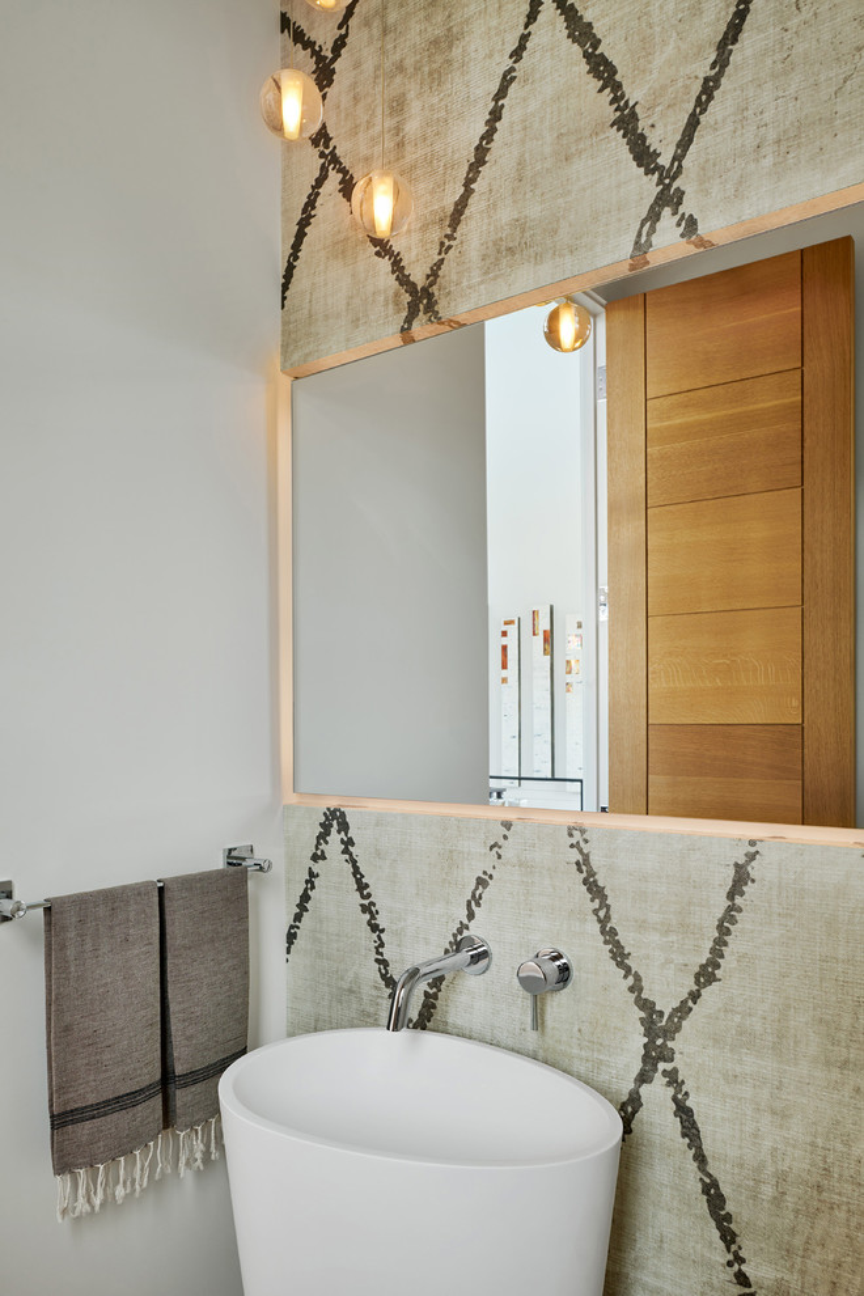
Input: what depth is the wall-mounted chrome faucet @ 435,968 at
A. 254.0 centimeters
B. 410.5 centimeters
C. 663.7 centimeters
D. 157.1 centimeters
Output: D
